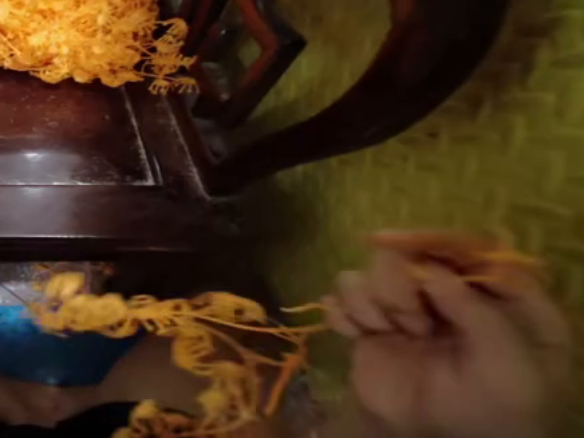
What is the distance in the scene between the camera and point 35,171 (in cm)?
36.5

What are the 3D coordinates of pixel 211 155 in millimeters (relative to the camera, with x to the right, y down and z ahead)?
(-59, -78, 441)

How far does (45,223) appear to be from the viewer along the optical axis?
337 mm

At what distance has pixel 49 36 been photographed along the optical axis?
0.378 m

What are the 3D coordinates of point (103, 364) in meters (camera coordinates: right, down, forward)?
(-0.228, 0.285, 0.610)

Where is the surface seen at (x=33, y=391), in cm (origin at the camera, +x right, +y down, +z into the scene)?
(-27.0, 29.1, 48.0)

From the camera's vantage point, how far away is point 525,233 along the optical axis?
33.5cm

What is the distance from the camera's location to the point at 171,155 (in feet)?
1.492

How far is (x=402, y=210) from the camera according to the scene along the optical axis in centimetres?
41.2

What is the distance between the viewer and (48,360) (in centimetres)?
54.9

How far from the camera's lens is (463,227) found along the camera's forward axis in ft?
1.222

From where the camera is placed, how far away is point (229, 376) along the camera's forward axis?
1.097 ft
